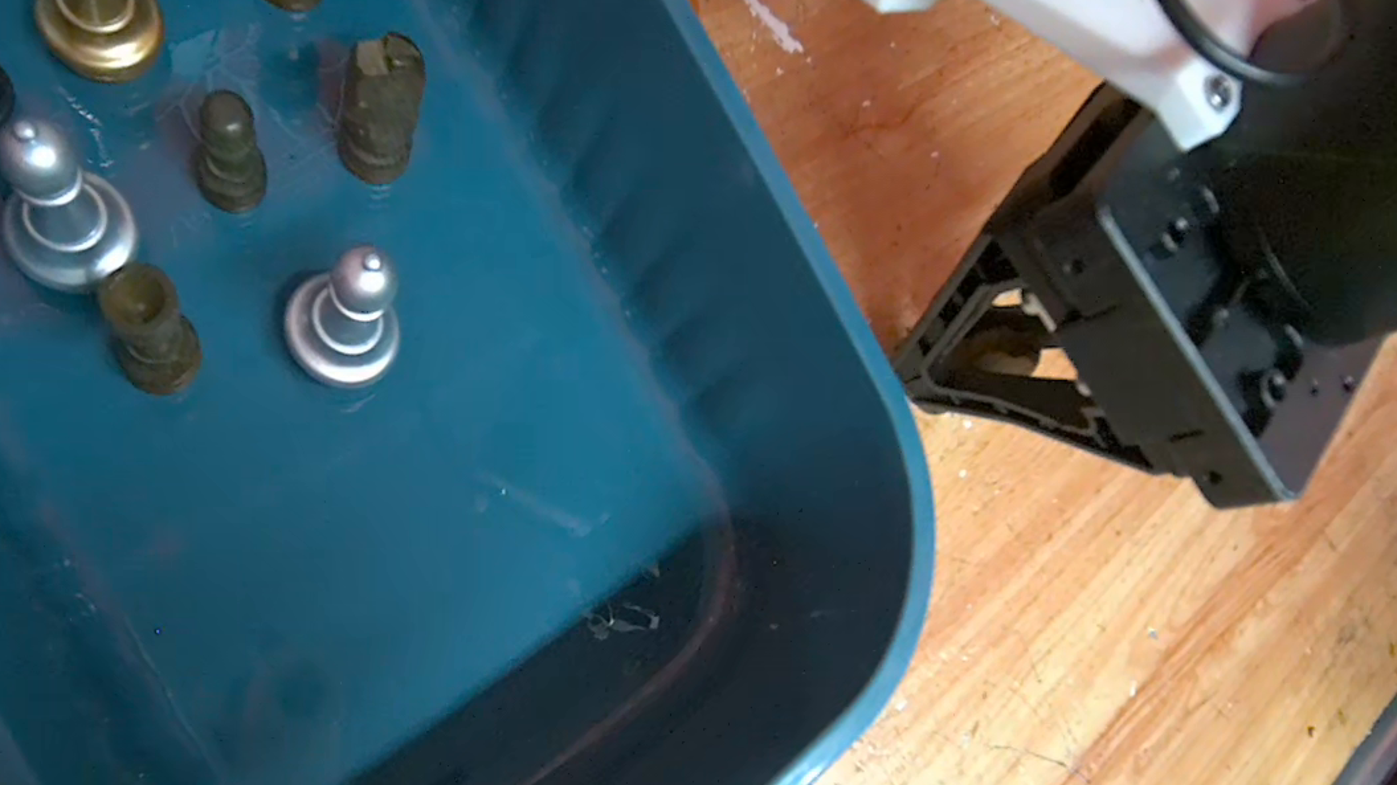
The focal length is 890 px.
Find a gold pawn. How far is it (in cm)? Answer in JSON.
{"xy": [97, 17], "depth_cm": 19.0}
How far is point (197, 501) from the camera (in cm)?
19.3
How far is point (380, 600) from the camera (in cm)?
20.2
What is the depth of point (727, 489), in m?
0.229
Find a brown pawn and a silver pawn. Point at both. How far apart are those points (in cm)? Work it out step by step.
Brown pawn: pixel (142, 303), depth ≈ 17.0 cm
Silver pawn: pixel (70, 227), depth ≈ 17.9 cm
Offset across the image ≈ 2.5 cm
Depth offset = 17.9 - 17.0 = 0.9 cm
Total distance = √(offset across the image² + depth offset²) = √(2.5² + 0.9²) = 2.7 cm
